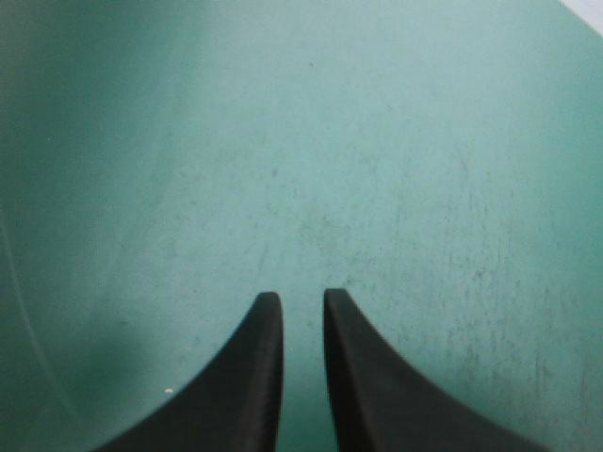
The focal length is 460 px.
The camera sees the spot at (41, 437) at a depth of 0.192 m.
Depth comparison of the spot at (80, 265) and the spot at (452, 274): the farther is the spot at (452, 274).
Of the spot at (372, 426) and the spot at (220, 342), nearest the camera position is the spot at (372, 426).
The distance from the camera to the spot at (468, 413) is 0.066 m.
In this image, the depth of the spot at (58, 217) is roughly 0.217 m.
